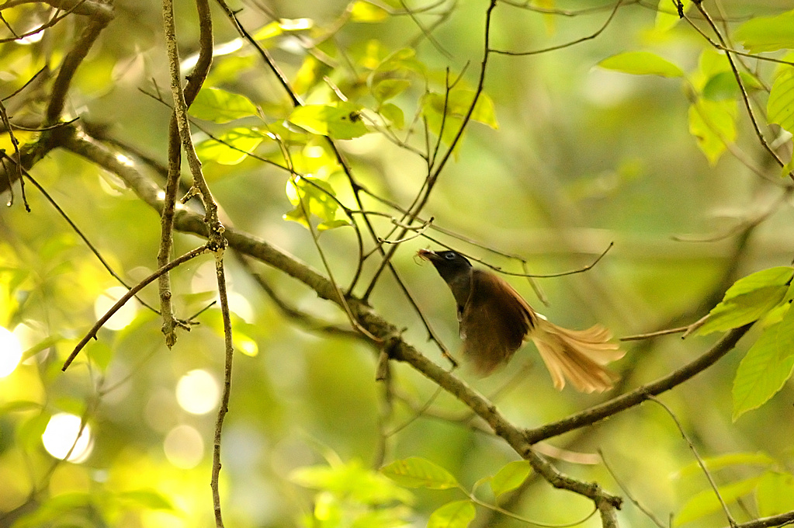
Relative to the camera, the bare twig at [639, 391] sits at a depth of 678 millimetres.
The width across the bare twig at [639, 391] works out to 10 millimetres.
The width of the perched bird at [520, 324] is 59 millimetres.
The perched bird at [520, 324] sits 746 millimetres from the camera.
